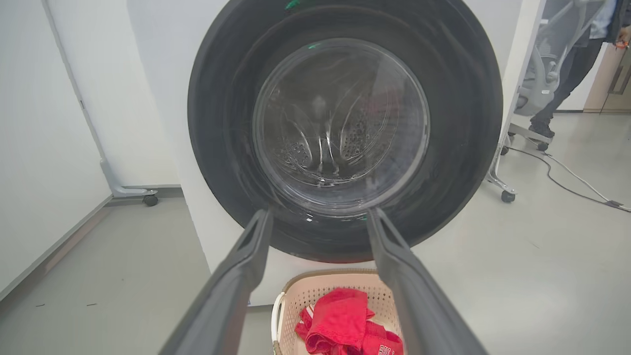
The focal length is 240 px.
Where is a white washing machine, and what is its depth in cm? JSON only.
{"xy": [312, 105], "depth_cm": 43.6}
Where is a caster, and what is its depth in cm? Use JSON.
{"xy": [507, 196], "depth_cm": 105.9}
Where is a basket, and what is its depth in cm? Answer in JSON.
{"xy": [314, 284], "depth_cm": 54.9}
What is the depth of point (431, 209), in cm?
43.6
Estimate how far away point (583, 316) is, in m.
0.568
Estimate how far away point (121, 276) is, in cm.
72.4
